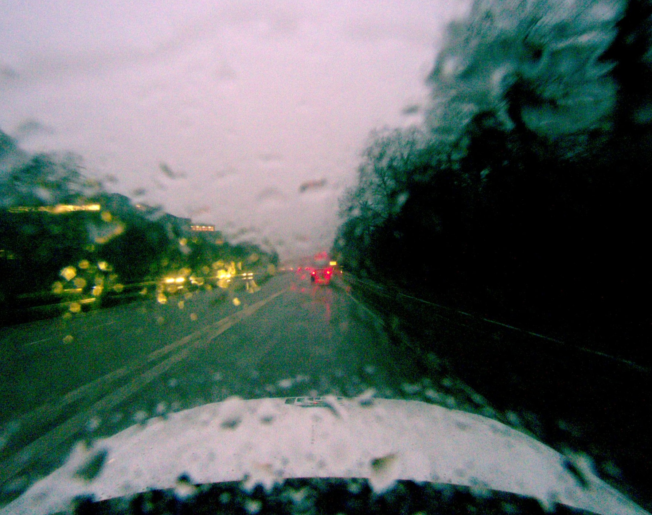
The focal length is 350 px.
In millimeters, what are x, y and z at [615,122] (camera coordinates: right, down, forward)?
(2849, -1311, 3658)

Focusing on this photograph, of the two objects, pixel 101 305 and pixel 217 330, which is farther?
pixel 101 305

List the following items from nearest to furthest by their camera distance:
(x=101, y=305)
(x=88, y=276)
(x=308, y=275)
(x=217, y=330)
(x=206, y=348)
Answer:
(x=206, y=348) → (x=217, y=330) → (x=101, y=305) → (x=308, y=275) → (x=88, y=276)

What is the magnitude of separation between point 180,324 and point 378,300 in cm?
784

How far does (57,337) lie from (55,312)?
22.1 feet

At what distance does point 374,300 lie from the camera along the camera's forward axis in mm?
15226

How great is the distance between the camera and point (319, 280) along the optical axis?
27.4m

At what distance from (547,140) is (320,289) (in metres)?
24.0

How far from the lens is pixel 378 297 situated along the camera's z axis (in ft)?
54.5

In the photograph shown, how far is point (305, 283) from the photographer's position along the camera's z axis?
27.4 m

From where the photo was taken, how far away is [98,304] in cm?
1633

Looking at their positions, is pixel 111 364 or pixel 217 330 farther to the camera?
pixel 217 330

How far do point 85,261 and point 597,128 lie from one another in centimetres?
4880

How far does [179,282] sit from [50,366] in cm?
4850

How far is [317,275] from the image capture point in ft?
89.9

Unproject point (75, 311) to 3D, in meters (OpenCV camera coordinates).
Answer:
(-10.90, 2.34, 14.78)

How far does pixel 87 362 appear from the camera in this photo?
19.0ft

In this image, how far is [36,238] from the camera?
35.3 metres

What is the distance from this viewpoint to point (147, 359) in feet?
19.0

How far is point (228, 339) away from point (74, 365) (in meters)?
2.81

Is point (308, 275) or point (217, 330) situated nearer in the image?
point (217, 330)

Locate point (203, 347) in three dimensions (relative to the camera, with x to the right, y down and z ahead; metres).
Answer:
(-2.34, 1.69, 6.55)

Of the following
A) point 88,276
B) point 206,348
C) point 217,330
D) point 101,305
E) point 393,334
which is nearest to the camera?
point 206,348
